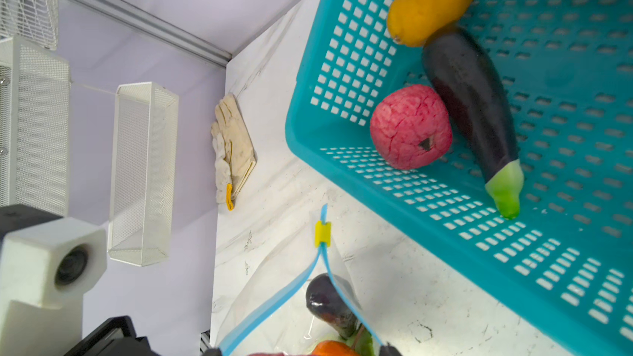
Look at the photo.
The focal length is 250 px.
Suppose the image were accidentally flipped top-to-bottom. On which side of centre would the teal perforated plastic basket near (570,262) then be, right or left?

Right.

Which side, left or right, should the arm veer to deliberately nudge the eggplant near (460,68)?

Right.

